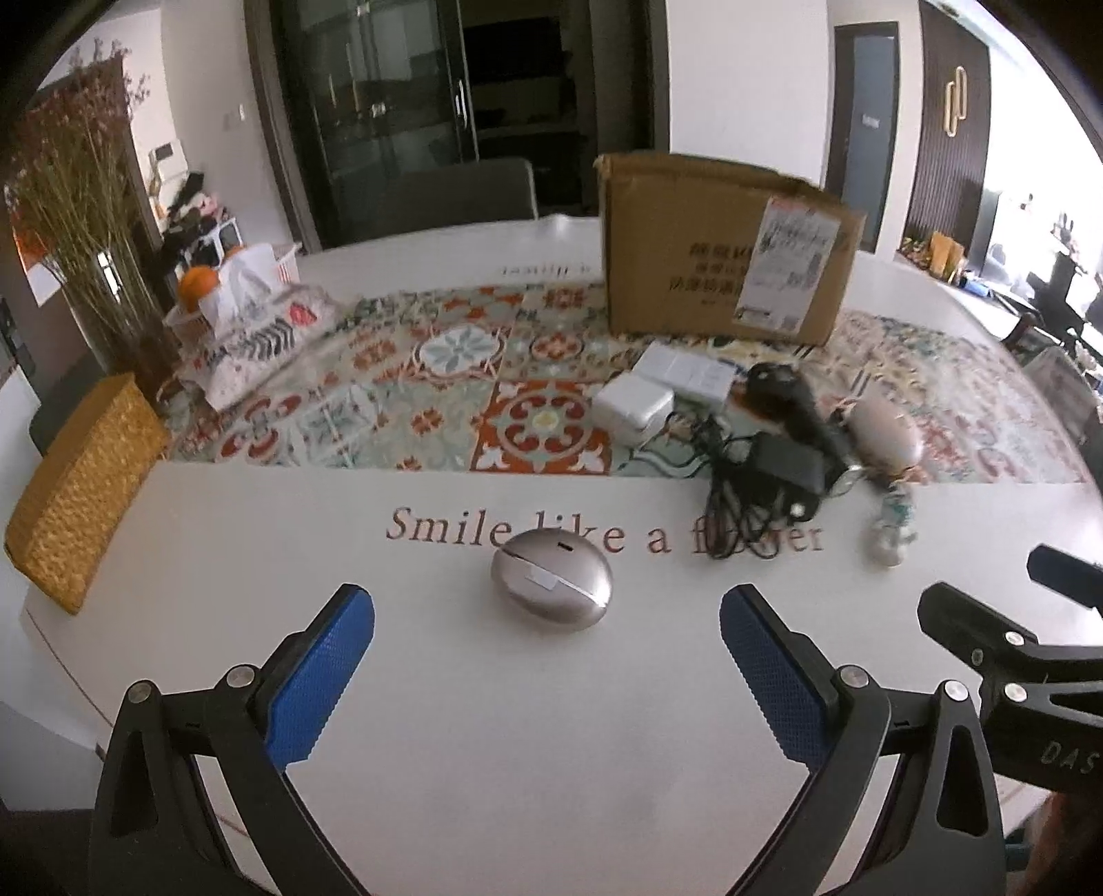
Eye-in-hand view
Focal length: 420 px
Operator: I'm trying to figure out if the silver oval mouse @ (553, 573) or the cardboard box @ (714, 247) is closer to the camera. Which?
(A) the silver oval mouse
(B) the cardboard box
Robot: (A)
Operator: How wide must the gripper open to fit around the silver oval mouse @ (553, 573)?
(A) 3.1 cm
(B) 6.1 cm
(C) 12.0 cm
Robot: (B)
